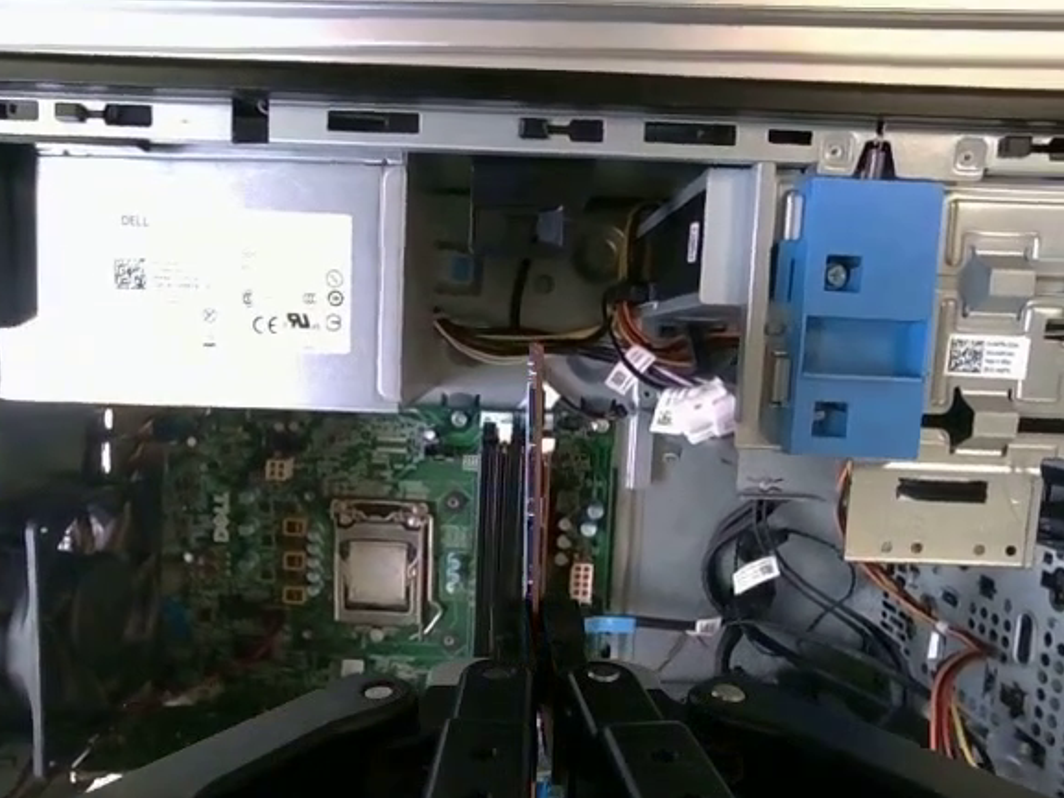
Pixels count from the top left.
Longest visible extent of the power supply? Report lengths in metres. 0.114
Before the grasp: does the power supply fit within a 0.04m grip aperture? Nope.
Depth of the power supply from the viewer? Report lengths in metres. 0.227
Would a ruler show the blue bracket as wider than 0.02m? Yep.
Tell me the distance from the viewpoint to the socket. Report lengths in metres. 0.379
